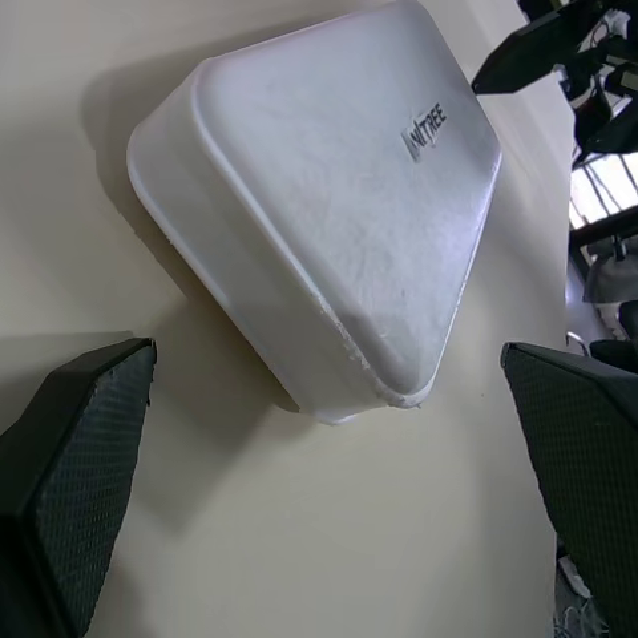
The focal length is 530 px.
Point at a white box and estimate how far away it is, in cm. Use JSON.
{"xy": [318, 169], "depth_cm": 10.4}
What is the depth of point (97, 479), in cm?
7.2
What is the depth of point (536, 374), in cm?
9.0
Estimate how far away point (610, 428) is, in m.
0.07
